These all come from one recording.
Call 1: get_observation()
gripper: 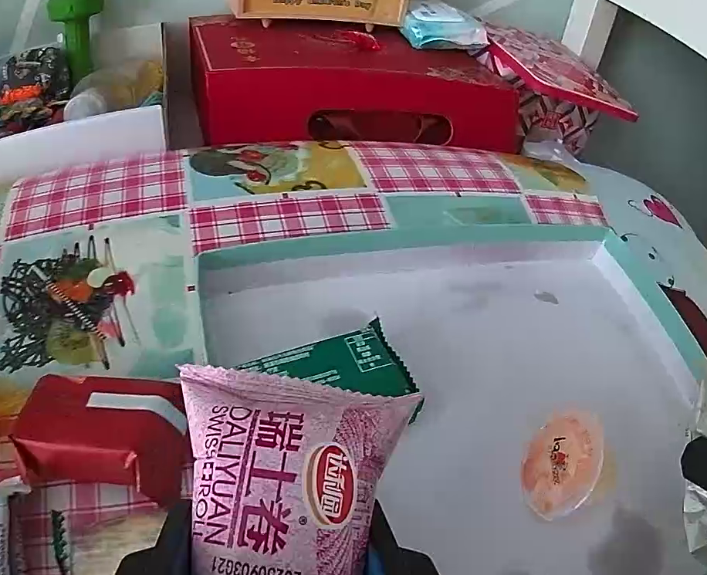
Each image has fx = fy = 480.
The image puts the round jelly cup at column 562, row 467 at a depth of 18.0 centimeters.
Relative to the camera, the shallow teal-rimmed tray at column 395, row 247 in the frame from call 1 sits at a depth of 27.1 centimeters.
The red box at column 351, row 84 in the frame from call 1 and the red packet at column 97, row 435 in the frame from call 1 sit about 38.0 centimeters from each other.
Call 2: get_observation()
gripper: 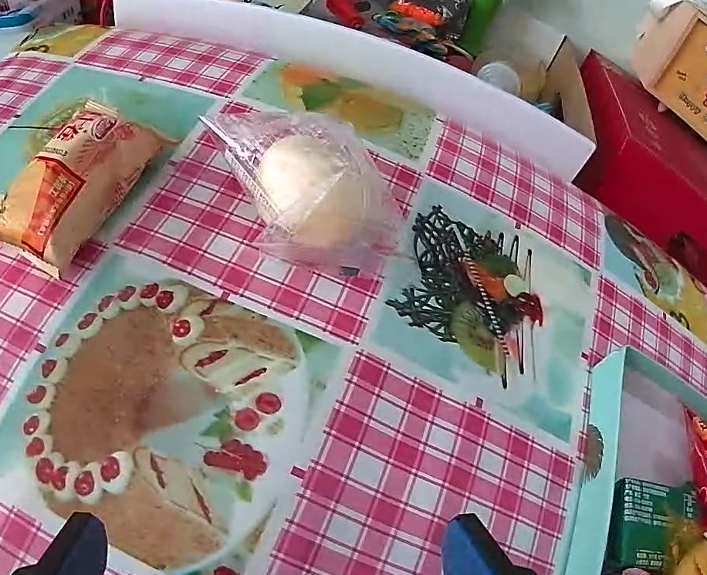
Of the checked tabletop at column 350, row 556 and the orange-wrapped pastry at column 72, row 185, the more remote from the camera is the orange-wrapped pastry.
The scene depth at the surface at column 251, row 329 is 19.7 centimeters.
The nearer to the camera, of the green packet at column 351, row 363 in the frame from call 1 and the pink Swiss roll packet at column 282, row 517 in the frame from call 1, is the pink Swiss roll packet.
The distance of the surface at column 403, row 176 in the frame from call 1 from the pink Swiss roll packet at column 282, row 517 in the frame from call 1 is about 28.6 centimeters.
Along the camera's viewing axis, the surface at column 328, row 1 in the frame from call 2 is 45.1 centimeters out.
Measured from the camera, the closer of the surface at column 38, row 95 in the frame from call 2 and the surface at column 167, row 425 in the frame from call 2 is the surface at column 167, row 425 in the frame from call 2.
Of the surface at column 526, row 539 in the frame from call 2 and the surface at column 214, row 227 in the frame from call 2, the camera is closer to the surface at column 526, row 539 in the frame from call 2.
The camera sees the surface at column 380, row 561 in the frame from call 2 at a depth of 15.6 centimeters.
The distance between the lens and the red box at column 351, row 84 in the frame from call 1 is 42.4 centimeters.
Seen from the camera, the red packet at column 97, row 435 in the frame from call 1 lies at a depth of 15.4 centimeters.
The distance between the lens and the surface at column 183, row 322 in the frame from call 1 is 23.4 centimeters.
